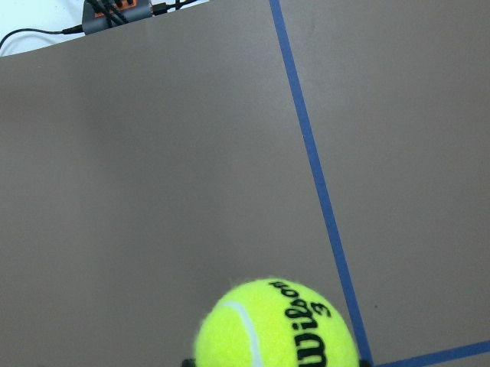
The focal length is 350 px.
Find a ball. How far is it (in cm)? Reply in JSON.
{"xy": [269, 323], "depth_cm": 12.8}
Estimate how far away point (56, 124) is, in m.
0.381
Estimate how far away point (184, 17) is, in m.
0.383
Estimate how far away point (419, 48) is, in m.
0.359
